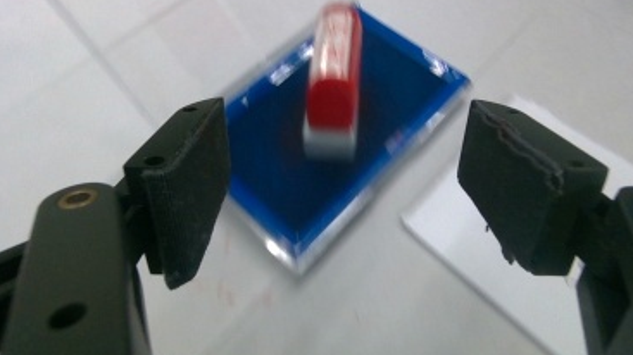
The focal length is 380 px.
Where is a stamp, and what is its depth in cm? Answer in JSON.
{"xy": [332, 74], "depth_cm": 14.7}
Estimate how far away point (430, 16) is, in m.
0.243
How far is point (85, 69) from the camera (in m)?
0.221
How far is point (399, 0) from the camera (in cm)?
24.9
